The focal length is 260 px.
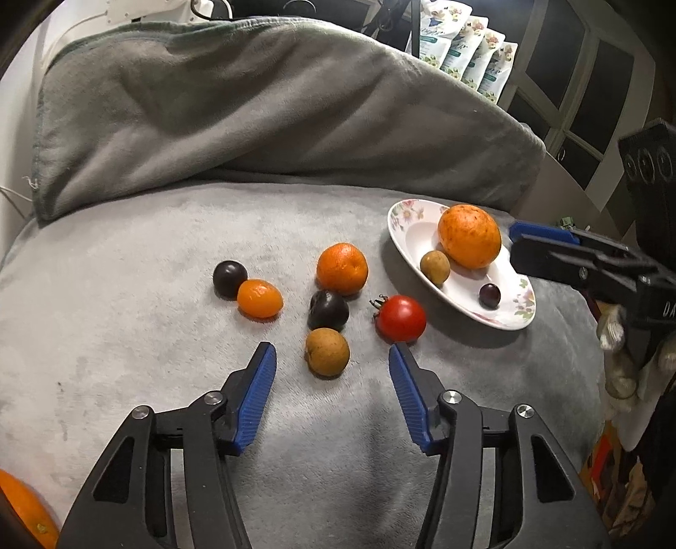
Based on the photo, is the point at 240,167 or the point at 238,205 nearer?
the point at 238,205

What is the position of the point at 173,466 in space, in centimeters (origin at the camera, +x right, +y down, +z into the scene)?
(-7.7, 8.9, 8.3)

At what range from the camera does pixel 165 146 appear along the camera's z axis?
200 millimetres

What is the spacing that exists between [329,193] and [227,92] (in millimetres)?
164

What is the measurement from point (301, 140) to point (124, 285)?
226 mm

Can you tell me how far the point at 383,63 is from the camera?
8.10 inches

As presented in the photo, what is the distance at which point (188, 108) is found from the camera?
0.613ft

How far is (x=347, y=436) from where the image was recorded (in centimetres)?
12.0

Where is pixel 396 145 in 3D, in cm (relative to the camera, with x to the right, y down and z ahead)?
(8.0, -17.1, 28.9)

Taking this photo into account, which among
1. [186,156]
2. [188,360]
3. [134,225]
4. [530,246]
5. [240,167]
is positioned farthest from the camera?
[240,167]

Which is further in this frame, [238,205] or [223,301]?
[238,205]

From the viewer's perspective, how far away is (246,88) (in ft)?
0.644

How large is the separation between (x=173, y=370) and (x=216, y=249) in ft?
0.333

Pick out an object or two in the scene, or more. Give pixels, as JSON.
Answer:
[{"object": "plate", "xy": [456, 295]}]

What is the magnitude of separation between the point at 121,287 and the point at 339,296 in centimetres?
15.7

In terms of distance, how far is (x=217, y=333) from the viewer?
143mm

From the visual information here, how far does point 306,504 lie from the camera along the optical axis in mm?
89

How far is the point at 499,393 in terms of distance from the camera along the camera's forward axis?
155mm
